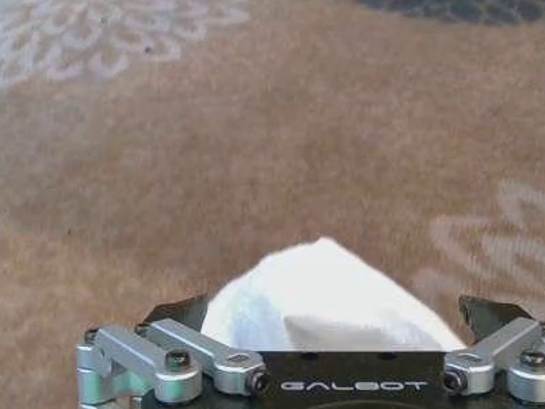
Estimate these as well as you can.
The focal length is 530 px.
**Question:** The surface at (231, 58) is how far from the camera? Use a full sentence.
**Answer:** Along the camera's viewing axis, the surface at (231, 58) is 0.503 m out.

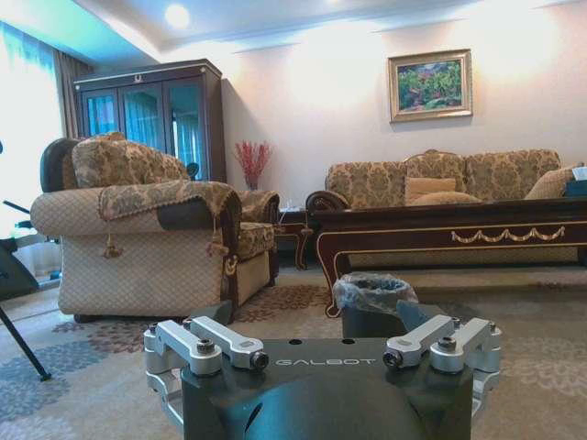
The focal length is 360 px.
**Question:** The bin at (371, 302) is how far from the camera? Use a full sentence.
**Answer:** Along the camera's viewing axis, the bin at (371, 302) is 1.069 m out.

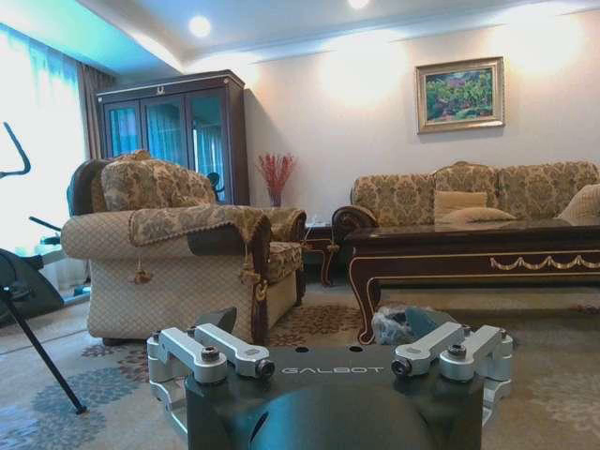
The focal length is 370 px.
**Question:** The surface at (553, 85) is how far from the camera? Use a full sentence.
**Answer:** Along the camera's viewing axis, the surface at (553, 85) is 3.387 m out.

